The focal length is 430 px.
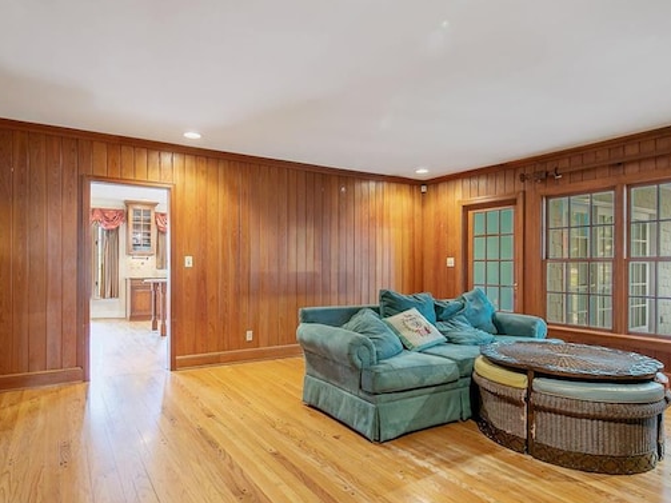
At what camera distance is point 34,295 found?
3.94 metres

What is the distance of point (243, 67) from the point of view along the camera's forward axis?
112 inches

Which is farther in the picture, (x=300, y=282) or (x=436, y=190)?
(x=436, y=190)

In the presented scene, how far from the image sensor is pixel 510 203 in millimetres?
5825

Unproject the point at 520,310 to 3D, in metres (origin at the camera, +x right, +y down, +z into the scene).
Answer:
(2.29, 0.73, 5.58)

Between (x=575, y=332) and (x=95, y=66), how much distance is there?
17.1 ft

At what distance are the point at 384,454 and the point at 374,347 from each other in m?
0.68

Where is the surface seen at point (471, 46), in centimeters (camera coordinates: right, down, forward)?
(80, -122, 264)

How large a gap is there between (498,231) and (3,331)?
576cm

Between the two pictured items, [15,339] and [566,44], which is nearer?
[566,44]

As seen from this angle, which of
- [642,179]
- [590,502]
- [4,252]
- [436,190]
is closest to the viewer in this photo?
[590,502]

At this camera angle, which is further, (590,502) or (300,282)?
(300,282)

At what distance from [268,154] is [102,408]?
322 centimetres

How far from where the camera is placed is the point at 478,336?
3.96 meters

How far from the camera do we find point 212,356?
4936 mm

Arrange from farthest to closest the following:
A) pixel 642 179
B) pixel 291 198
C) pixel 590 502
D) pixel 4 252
1. pixel 291 198
2. pixel 642 179
3. pixel 4 252
4. pixel 590 502

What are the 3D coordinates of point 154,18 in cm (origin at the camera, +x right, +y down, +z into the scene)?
(-97, -124, 227)

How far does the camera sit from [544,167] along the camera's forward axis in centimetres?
538

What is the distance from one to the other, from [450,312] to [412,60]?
2.37 m

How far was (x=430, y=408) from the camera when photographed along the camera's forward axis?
126 inches

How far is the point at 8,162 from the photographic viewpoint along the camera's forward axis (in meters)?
3.83

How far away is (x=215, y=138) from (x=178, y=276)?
1569 mm

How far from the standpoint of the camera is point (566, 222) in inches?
208
